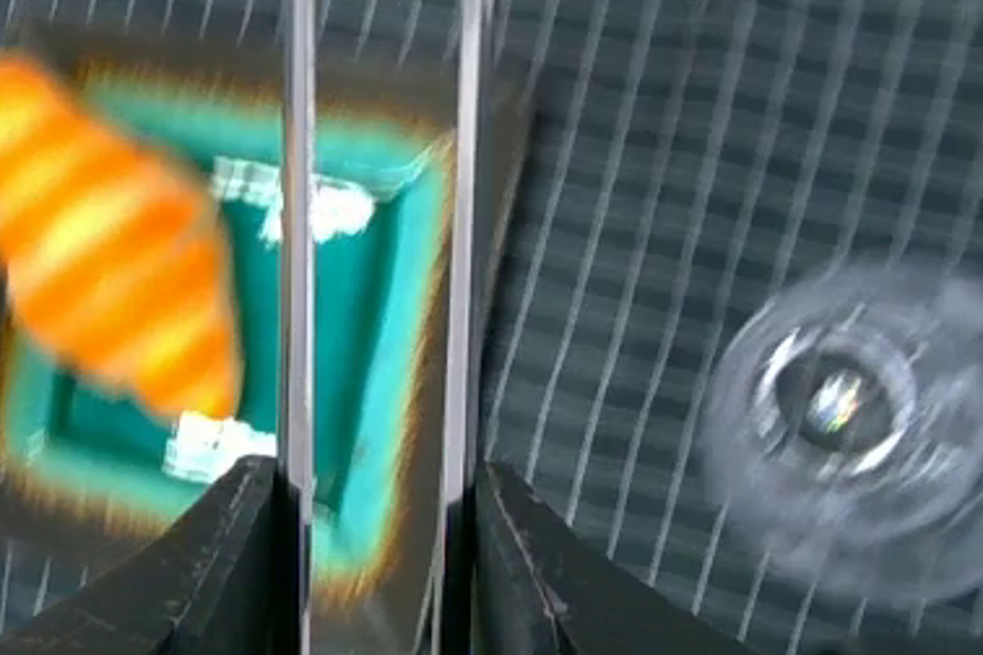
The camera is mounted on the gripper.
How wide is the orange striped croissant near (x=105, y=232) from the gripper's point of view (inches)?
3.1 in

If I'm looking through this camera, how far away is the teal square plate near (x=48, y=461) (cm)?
40.1 cm

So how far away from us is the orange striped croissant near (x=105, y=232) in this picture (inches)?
13.4 in

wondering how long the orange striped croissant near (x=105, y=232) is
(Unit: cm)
12.4 cm

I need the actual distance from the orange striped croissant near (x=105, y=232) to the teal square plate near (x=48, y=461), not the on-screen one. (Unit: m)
0.110 m

